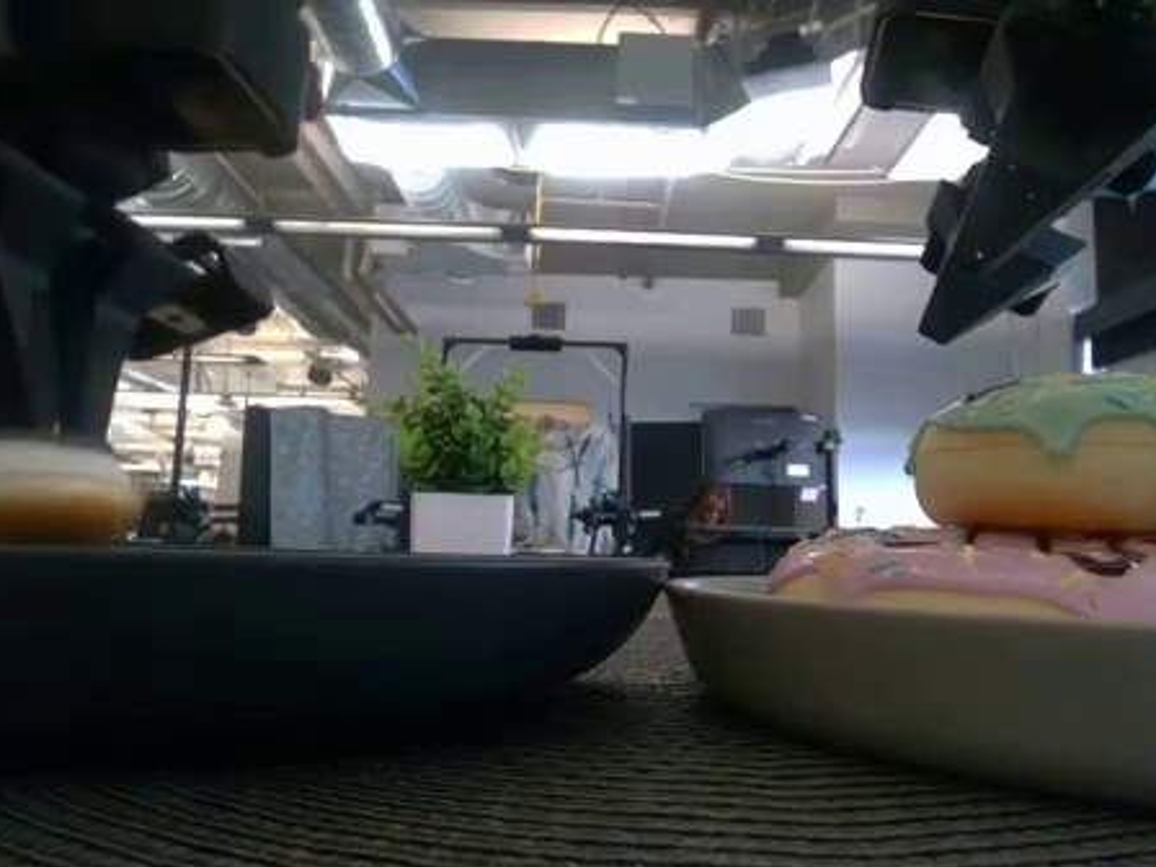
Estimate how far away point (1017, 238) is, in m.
0.260
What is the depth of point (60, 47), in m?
0.196
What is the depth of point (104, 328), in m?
0.221
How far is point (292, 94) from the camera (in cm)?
22.5
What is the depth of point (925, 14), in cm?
30.3
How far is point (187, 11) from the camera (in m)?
0.191
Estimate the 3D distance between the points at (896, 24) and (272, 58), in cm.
22.2
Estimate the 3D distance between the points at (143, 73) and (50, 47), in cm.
1.9
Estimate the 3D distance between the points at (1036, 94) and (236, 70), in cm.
23.2
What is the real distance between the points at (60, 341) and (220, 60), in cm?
8.4
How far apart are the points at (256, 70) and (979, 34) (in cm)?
24.8
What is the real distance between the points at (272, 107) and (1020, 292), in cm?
25.8
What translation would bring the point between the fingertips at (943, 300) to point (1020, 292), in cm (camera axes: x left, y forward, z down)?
-4.1, 3.0, -0.9
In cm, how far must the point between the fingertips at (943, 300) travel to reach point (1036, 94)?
6.7
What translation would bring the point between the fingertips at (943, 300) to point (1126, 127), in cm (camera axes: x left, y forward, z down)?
-4.3, -2.9, -4.6
